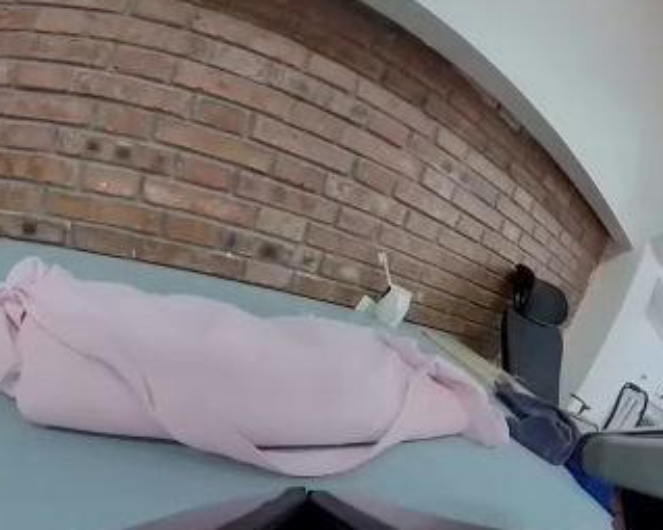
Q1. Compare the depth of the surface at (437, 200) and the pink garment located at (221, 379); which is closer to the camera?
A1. The pink garment located at (221, 379).

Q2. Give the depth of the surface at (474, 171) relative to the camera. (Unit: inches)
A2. 34.8 in.

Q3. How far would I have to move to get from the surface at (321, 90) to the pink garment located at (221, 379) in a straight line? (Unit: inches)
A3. 25.7 in.

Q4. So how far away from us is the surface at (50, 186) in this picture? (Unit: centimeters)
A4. 48.4 cm.

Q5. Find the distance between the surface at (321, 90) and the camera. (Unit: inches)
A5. 26.2 in.

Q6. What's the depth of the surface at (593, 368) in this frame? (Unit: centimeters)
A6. 122.6 cm.

